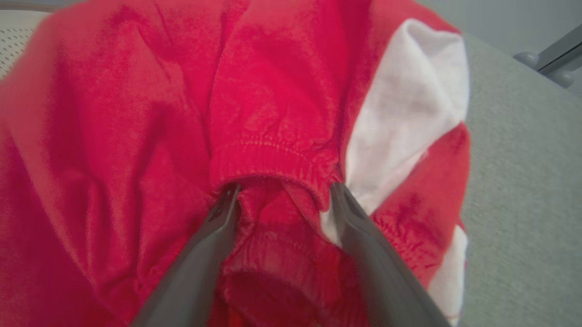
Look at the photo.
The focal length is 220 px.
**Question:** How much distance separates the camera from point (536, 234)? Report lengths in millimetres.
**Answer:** Estimated at 106mm.

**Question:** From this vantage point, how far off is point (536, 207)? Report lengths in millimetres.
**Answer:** It's 112mm away.

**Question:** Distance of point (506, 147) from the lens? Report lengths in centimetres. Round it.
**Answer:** Maybe 12cm.

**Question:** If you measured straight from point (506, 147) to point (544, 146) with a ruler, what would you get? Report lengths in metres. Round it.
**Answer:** Best guess: 0.04m.

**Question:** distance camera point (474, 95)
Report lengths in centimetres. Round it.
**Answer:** Somewhere near 14cm.

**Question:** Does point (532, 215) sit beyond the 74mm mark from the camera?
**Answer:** yes

